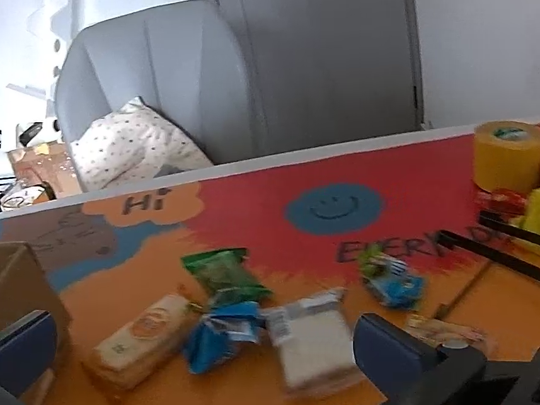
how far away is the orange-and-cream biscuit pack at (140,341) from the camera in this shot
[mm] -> 321 mm
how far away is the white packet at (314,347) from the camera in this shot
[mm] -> 276 mm
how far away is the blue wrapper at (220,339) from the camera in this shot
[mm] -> 303 mm
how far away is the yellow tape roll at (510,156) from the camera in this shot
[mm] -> 364 mm
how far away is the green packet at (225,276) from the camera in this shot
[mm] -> 355 mm
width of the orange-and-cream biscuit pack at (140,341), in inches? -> 1.6 in
